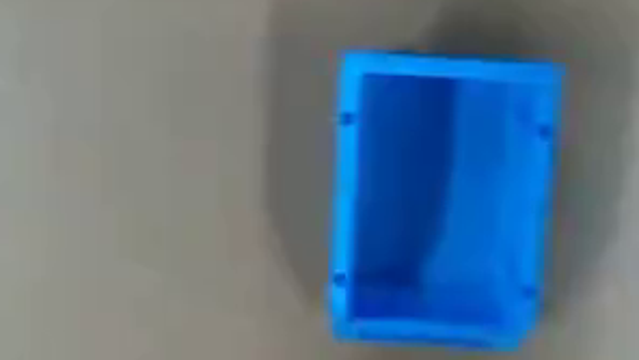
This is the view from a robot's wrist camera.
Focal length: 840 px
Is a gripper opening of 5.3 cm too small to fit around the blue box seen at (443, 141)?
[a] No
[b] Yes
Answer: [b]
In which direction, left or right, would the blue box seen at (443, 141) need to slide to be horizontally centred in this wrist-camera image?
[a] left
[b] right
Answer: [a]
